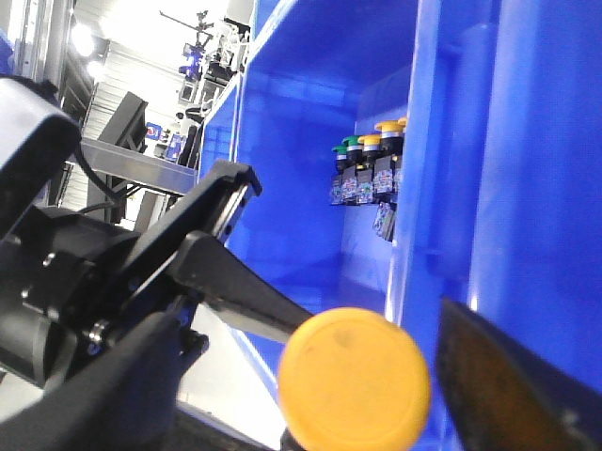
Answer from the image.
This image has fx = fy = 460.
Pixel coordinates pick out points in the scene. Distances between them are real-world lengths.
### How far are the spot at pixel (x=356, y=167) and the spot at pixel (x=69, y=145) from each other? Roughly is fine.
Looks like 16in.

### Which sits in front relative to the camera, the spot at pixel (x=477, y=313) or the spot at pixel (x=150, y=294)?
The spot at pixel (x=477, y=313) sits closer.

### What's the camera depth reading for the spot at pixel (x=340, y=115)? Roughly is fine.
24in or so.

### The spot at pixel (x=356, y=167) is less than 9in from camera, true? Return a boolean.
False

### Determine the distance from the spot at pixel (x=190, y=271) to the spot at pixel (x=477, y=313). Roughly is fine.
I'd say 4in.

